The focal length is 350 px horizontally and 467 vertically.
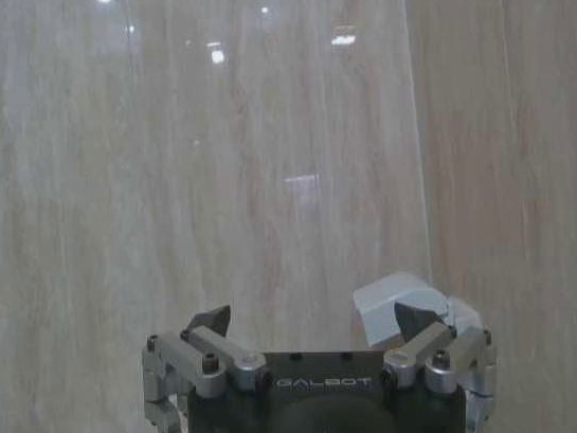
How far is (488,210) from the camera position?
396 mm

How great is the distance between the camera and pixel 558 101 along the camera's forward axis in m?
0.28

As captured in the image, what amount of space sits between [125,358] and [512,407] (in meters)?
0.56

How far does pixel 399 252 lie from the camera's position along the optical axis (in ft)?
1.86

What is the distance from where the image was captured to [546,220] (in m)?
0.30

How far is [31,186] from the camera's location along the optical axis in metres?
0.60

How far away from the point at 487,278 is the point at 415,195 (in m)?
0.18

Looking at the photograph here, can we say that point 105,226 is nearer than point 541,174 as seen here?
No

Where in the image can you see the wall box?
(388, 295)

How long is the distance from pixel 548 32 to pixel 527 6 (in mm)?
36

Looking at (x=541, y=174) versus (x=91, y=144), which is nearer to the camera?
(x=541, y=174)

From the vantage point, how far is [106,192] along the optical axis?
597mm

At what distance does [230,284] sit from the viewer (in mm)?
578

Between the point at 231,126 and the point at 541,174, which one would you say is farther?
the point at 231,126

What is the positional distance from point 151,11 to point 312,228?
1.323ft

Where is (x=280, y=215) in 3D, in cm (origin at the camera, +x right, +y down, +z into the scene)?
(-1.3, -0.1, 58.0)

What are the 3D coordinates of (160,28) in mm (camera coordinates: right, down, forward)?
(-224, -248, 609)

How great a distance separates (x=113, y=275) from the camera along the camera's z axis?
1.931 feet
